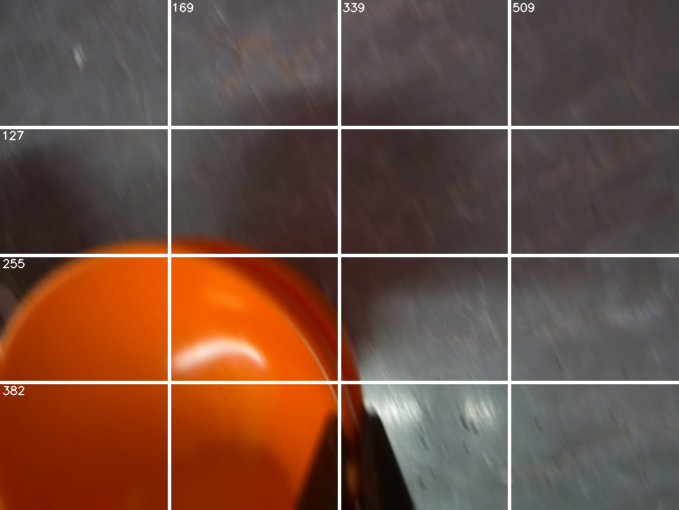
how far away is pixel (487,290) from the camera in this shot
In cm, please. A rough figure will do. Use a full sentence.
Pixel (487,290) lies at roughly 15 cm from the camera.
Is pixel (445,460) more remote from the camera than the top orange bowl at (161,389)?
yes
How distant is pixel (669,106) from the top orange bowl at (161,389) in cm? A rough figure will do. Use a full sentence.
The vector from the top orange bowl at (161,389) to pixel (669,106) has a length of 22 cm.
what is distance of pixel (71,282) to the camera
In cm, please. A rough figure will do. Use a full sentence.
In this image, the depth of pixel (71,282) is roughly 10 cm.
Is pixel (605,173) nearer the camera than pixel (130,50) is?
yes
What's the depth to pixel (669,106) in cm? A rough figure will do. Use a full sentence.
Pixel (669,106) appears at a camera distance of 12 cm.
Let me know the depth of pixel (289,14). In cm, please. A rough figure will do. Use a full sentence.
The camera's distance to pixel (289,14) comes out to 15 cm.
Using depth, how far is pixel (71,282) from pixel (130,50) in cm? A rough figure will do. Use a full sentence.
Pixel (71,282) and pixel (130,50) are 13 cm apart.
